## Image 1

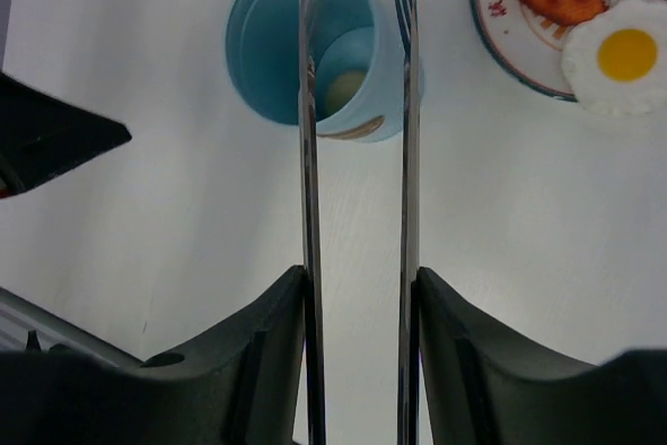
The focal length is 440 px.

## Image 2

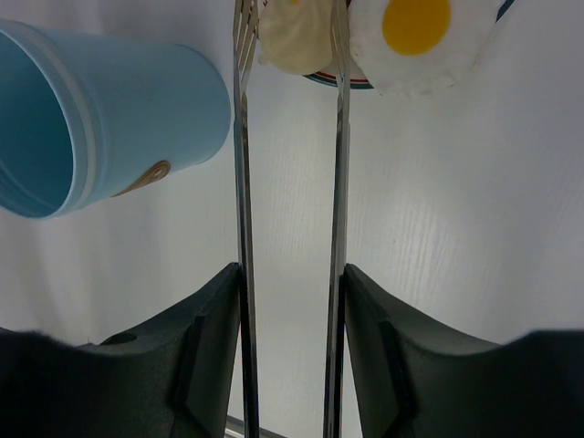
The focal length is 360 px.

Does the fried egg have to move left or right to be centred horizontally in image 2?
left

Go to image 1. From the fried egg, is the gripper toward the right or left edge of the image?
left

